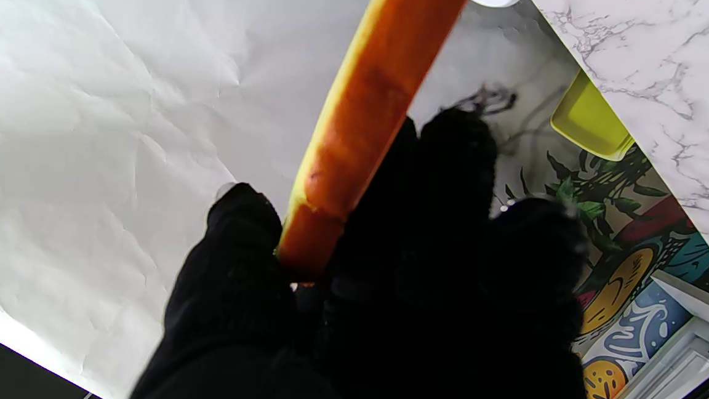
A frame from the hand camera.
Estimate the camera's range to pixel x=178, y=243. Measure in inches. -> The depth is 25.8 in.
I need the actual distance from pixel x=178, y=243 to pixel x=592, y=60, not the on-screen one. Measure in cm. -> It's about 72.4 cm.
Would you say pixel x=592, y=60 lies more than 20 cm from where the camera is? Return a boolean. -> True
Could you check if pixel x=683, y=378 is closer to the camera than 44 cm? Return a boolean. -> False
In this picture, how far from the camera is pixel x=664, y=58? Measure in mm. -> Somewhere near 325 mm.
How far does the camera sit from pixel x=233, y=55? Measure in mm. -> It's 665 mm away.
